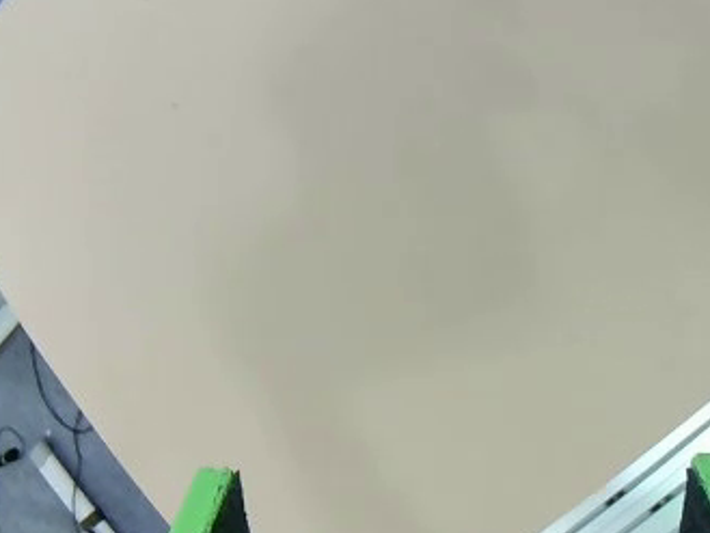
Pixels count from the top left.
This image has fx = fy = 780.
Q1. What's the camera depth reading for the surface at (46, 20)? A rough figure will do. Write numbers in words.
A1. five hundred ninety-four millimetres

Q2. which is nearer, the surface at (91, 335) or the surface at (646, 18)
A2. the surface at (646, 18)

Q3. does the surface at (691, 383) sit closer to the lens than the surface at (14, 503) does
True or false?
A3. true

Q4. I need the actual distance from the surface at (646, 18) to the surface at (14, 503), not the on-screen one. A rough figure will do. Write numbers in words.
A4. one thousand eight hundred thirty millimetres

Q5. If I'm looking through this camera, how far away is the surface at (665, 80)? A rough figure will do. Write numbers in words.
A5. four hundred sixty-three millimetres

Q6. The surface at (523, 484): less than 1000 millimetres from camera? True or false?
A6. true

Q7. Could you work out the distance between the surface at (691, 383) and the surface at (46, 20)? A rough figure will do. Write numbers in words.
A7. five hundred sixty-three millimetres

